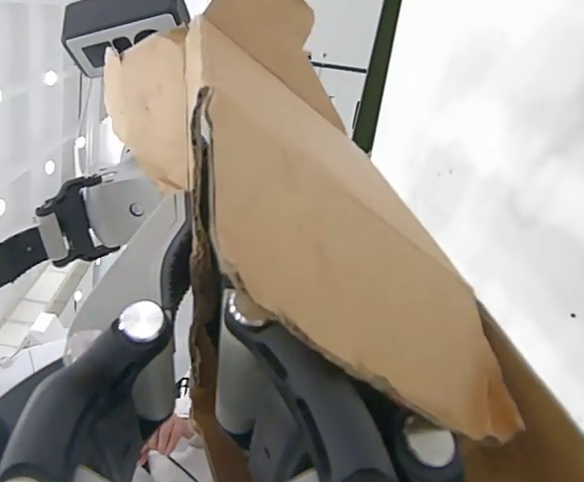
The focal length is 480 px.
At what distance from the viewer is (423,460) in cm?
7.6

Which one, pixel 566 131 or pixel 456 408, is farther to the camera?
pixel 566 131

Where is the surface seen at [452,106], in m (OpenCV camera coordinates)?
(0.143, -0.121, 0.442)

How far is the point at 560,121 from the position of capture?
0.30 meters

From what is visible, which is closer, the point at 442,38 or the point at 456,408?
the point at 456,408

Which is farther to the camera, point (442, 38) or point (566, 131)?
point (442, 38)

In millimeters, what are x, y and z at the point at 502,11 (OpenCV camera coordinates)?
(162, -176, 370)

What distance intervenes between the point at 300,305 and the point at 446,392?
1.14 inches

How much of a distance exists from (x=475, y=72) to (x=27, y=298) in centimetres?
636.8

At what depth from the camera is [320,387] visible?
0.252 ft

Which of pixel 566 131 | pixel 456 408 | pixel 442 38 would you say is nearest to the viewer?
pixel 456 408

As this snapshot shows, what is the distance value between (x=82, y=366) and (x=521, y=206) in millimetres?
329

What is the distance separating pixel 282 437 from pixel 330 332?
0.79 inches

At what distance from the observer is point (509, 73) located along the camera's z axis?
0.36 metres

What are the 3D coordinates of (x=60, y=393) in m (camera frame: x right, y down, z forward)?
(-0.035, 0.023, 0.069)

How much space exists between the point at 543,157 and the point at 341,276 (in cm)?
28.6

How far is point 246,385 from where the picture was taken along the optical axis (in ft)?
0.29

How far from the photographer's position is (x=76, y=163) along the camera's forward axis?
6819 mm

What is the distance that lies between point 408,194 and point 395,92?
0.469ft

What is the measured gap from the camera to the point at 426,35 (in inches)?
19.89

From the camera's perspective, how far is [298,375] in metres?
0.08

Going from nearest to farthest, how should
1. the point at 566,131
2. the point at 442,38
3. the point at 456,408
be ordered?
the point at 456,408 → the point at 566,131 → the point at 442,38

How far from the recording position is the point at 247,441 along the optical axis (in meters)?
0.10
